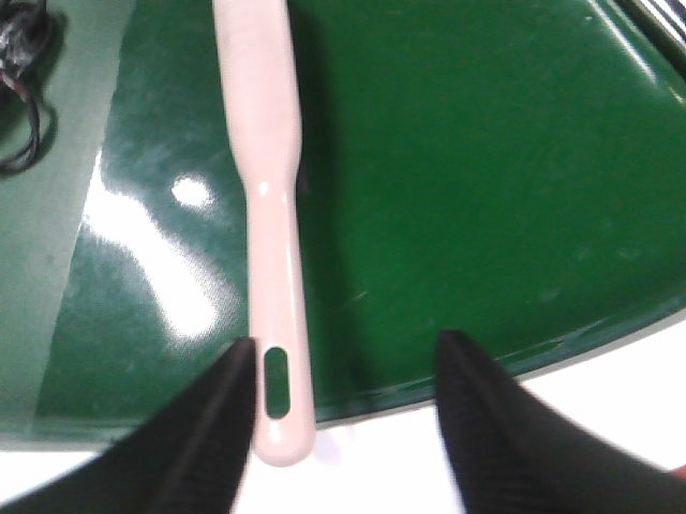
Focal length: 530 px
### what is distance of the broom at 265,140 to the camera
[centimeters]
26.7 centimeters

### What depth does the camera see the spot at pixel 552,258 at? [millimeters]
313 millimeters

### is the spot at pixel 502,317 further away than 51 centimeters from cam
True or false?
false

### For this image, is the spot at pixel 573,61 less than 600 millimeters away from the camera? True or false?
true

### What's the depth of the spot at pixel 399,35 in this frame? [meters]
0.352 meters

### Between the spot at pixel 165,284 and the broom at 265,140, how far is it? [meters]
0.105 meters

